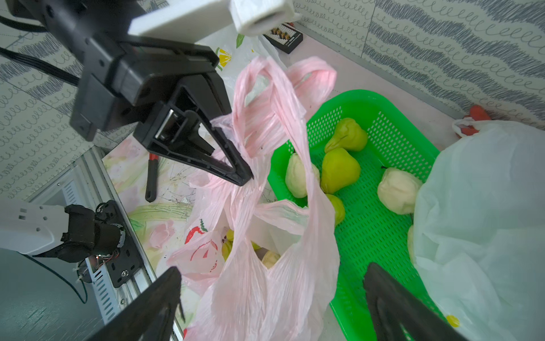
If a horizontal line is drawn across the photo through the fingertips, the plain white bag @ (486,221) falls above it.
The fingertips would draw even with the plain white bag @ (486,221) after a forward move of 13.3 centimetres.
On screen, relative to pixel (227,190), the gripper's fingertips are lower.
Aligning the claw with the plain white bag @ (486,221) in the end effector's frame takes 28.2 centimetres to the right and 8.3 centimetres down.
